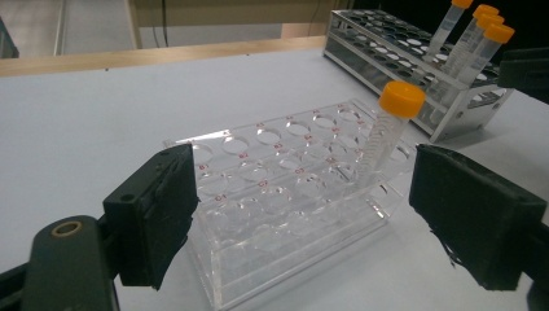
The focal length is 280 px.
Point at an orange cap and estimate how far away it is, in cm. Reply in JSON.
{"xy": [403, 96], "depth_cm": 14.1}
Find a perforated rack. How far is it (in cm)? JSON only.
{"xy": [285, 210], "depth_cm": 14.5}
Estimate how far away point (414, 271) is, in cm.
20.4
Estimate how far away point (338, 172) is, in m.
0.16
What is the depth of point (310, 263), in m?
0.20
